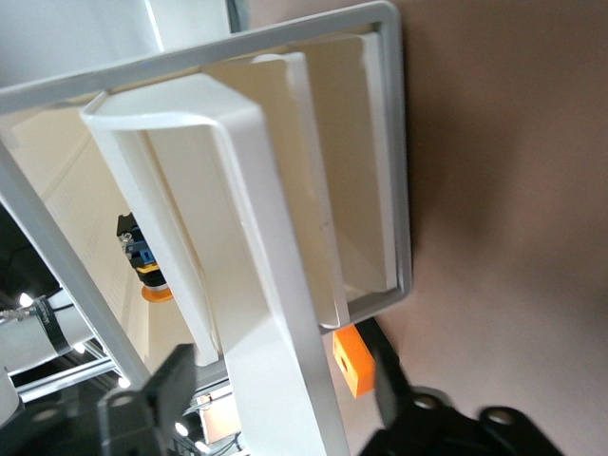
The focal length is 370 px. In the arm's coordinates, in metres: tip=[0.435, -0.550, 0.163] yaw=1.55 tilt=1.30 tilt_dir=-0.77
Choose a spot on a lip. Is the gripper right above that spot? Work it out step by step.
Lip: pixel (256, 237)
Going straight down, the gripper lands at: (565, 250)
Offset right in the image ~ -0.022 m
Offset up in the image ~ 0.068 m
Image right, in the arm's axes = (cos(yaw), sin(yaw)) = (cos(1.55), sin(1.55)) = (0.021, 1.000)
Image up, in the arm's axes = (-sin(yaw), cos(yaw)) = (-1.000, 0.021)
Move = offset right * image right + offset up * image up = -0.022 * (0.021, 1.000) + 0.068 * (-1.000, 0.021) = (-0.068, -0.021) m
New position = tip + move = (0.435, -0.550) + (-0.068, -0.021) = (0.367, -0.571) m
Length of the move = sqrt((-0.068)**2 + (-0.021)**2) = 0.071 m
Lined up (within 0.02 m)? 0.071 >= 0.02, so no
